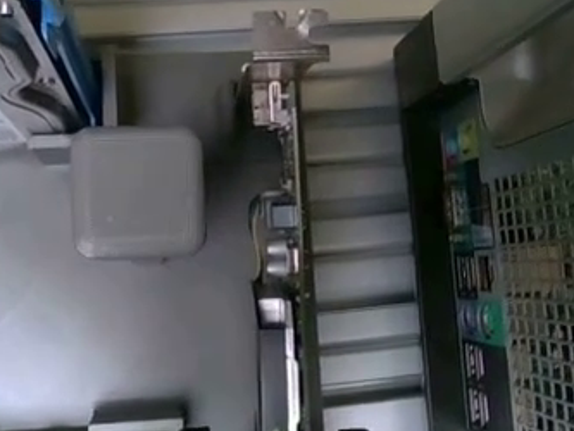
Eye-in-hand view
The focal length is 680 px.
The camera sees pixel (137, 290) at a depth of 0.277 m.
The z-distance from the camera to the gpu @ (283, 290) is 0.210 m.
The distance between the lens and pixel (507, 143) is 0.239 m.
